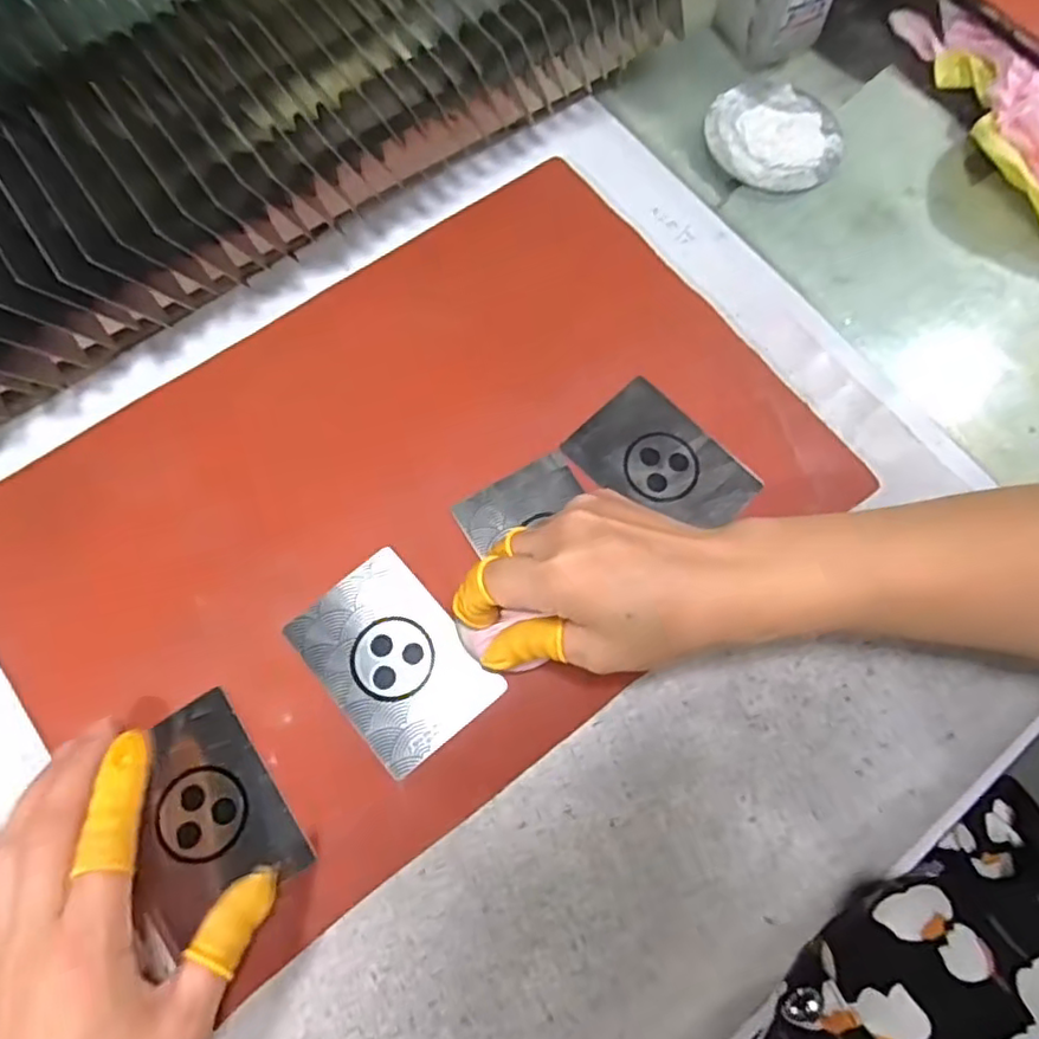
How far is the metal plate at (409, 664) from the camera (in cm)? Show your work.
Edge pixels: (335, 584), (458, 734)
Physical span ≈ 8.8 cm
Span in the image = √((458 - 335)² + (734 - 584)²) = 194 px
Focal length ≈ 730 px
Distance = focal length · physical span / span in the image = 730 · 8.8 / 194 = 33.1 cm
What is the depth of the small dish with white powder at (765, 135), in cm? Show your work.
Edge pixels: (703, 135), (842, 135)
Physical span ≈ 8.6 cm
Span in the image = 842 - 703 = 139 px
Distance = focal length · physical span / span in the image = 730 · 8.6 / 139 = 45.2 cm
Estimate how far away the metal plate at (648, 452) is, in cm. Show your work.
Edge pixels: (601, 408), (729, 522)
Physical span ≈ 8.7 cm
Span in the image = √((729 - 601)² + (522 - 408)²) = 171 px
Distance = focal length · physical span / span in the image = 730 · 8.7 / 171 = 37.1 cm
